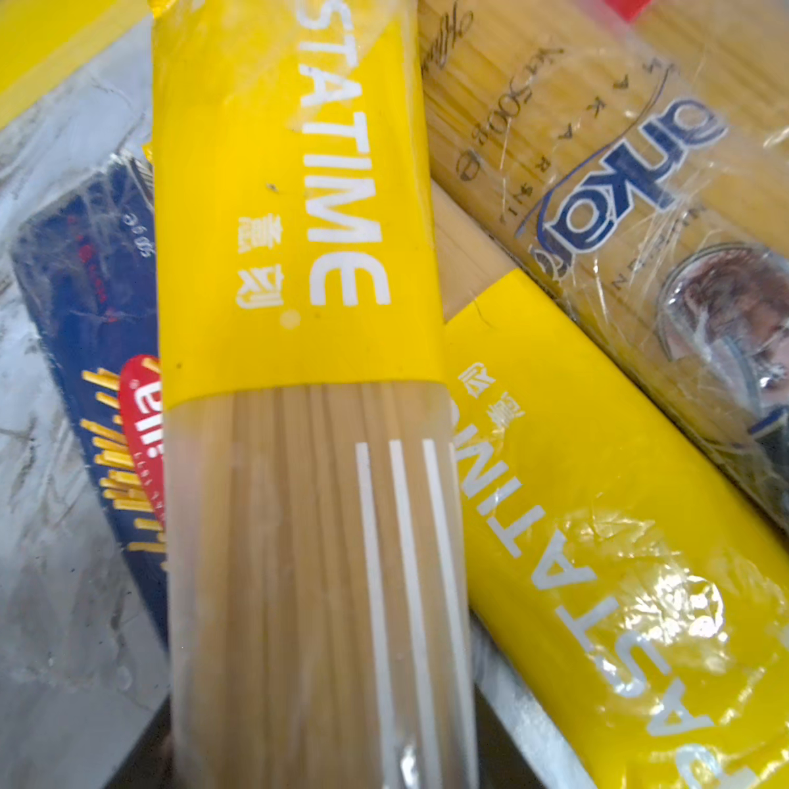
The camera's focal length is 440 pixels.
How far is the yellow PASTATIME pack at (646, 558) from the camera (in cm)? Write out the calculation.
Physical size ≈ 8.2 cm
Edge pixels: (508, 656), (740, 493)
Size in pixels = √((740 - 508)² + (656 - 493)²) = 284 px
Distance from the camera = focal length · physical size / size in pixels = 440 · 8.2 / 284 = 12.7 cm
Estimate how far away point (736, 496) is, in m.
0.13
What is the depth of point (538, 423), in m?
0.14
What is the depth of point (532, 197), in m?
0.15
